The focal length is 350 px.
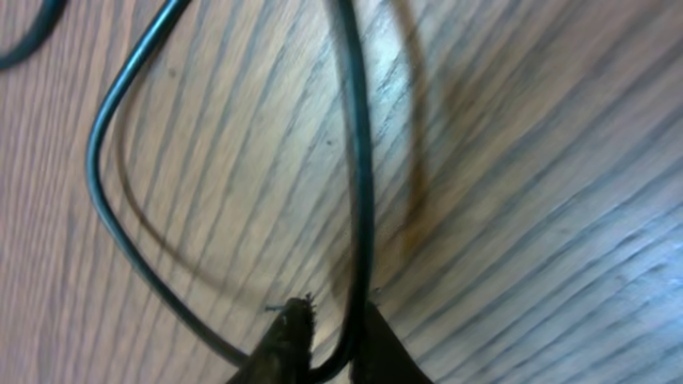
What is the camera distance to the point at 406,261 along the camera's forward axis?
107mm

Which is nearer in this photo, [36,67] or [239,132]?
[239,132]

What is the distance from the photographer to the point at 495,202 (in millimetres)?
93

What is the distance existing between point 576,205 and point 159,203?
5.44 inches

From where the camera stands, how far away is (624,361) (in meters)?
0.094

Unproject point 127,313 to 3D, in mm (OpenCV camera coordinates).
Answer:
(-99, 58, 161)

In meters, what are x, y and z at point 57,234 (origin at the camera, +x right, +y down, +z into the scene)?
(-0.132, 0.021, 0.161)

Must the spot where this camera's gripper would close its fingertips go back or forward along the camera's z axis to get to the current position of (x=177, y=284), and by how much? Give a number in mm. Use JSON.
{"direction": "forward", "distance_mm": 49}

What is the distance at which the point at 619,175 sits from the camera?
0.082 metres

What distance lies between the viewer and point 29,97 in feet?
0.462

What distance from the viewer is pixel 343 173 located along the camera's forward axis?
0.346 ft

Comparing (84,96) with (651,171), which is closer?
(651,171)

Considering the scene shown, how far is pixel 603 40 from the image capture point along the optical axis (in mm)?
76

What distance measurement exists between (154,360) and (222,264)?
0.252 ft

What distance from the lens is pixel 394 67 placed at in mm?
92

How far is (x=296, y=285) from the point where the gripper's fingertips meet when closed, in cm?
3.2

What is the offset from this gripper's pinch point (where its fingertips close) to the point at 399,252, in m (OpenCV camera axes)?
(0.019, -0.016, 0.012)

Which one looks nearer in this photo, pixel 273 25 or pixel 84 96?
pixel 273 25

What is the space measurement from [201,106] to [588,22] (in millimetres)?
109

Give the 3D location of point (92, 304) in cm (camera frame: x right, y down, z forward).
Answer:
(-12.1, 5.6, 16.8)

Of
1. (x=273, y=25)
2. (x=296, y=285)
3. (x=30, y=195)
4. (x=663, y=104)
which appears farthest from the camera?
(x=30, y=195)

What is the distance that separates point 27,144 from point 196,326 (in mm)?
109

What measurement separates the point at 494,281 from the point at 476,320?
0.015 metres

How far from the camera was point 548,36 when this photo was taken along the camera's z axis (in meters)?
0.079

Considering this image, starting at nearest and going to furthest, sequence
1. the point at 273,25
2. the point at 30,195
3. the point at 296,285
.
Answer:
the point at 273,25 → the point at 296,285 → the point at 30,195

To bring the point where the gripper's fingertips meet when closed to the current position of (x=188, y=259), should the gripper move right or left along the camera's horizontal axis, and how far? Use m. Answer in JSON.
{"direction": "left", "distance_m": 0.060}

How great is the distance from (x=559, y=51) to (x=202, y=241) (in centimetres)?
12.7
